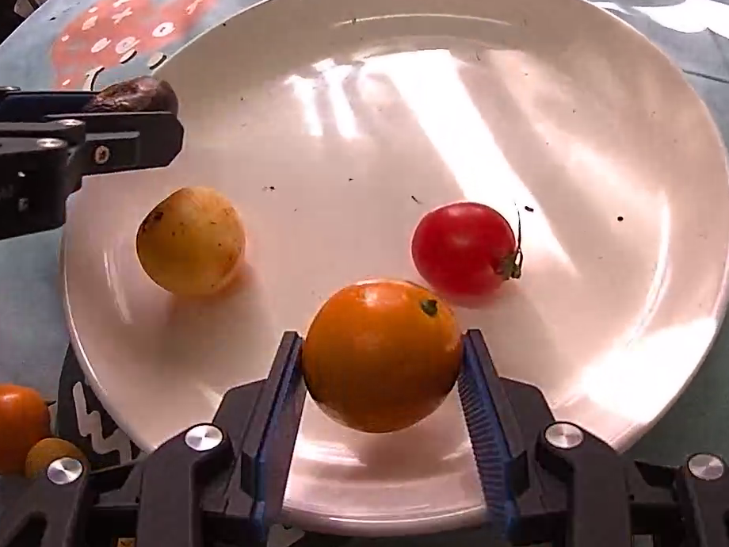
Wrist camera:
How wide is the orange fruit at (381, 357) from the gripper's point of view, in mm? 36 millimeters
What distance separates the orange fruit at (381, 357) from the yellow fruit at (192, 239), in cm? 8.0 centimeters
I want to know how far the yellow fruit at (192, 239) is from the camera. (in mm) 147 millimeters
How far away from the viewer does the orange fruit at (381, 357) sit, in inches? 4.0 inches
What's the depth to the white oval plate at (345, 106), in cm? 22.1 centimeters
